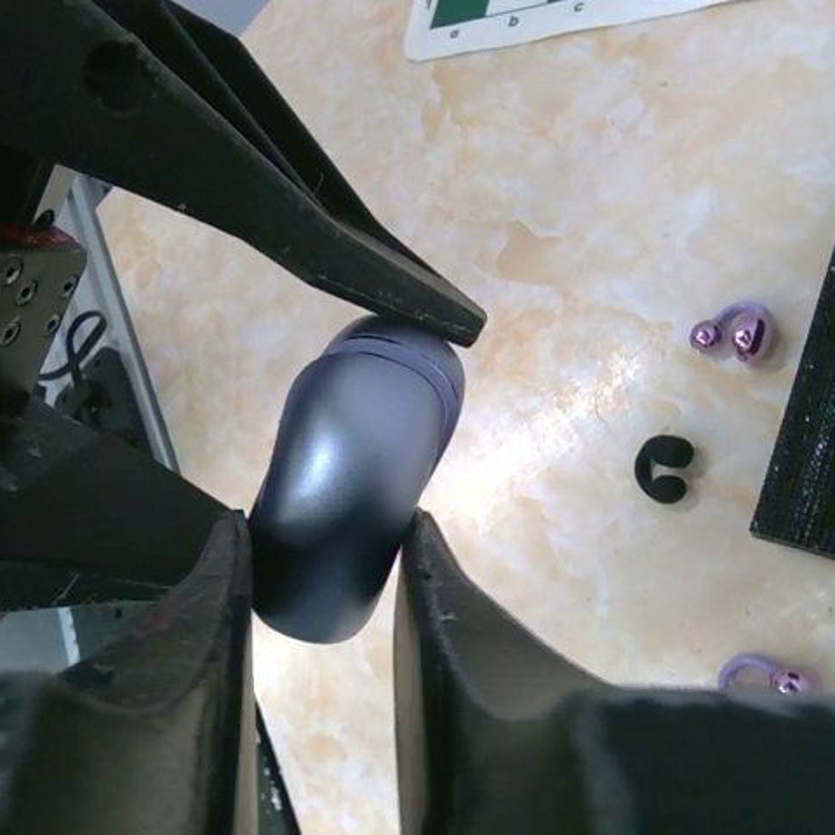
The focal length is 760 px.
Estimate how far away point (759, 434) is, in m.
0.283
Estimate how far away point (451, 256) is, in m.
0.390
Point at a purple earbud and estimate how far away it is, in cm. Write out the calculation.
Pixel: (745, 320)
Edge pixels: (704, 321), (775, 338)
Size in the image = √((775 − 704)² + (338 − 321)²) = 73 px
Actual size ≈ 2.7 cm
Distance = focal length × actual size ÷ size in the image = 760 × 2.7 ÷ 73 = 28.1 cm
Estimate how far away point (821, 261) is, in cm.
28.4
